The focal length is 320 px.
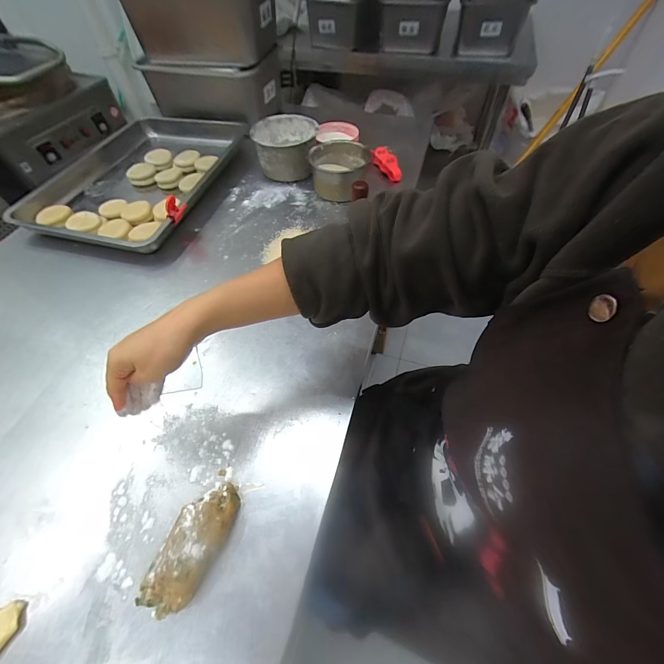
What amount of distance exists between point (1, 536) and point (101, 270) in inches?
16.48

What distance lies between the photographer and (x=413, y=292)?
30.1cm

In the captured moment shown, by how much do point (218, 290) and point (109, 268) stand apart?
43.4cm

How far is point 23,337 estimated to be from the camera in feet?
1.705

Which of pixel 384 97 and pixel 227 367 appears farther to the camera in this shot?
pixel 384 97

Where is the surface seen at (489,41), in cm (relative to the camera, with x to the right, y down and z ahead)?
(69.4, -128.4, 141.9)

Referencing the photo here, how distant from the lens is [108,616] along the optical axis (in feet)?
1.064

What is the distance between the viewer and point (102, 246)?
2.066 ft

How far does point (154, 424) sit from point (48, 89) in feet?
5.338

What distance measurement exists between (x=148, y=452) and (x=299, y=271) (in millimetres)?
318

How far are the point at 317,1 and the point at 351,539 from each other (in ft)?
7.326

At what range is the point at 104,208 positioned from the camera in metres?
0.696

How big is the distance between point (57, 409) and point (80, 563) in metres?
0.206

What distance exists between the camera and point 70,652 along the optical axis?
1.017ft

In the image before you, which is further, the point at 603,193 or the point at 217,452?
the point at 217,452

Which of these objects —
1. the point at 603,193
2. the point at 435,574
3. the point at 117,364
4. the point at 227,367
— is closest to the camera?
the point at 603,193

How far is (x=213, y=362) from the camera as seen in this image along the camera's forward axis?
19.11 inches

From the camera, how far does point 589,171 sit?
7.10 inches

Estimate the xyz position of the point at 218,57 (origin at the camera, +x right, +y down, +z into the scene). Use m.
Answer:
(-0.322, -0.778, 0.910)

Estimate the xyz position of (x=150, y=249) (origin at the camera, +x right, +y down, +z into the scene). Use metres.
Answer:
(-0.346, -0.157, 0.613)

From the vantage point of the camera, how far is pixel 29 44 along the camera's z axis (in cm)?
126.9

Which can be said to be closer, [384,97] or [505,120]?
[384,97]

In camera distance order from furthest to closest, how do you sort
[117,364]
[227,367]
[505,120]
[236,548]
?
[505,120] → [227,367] → [236,548] → [117,364]
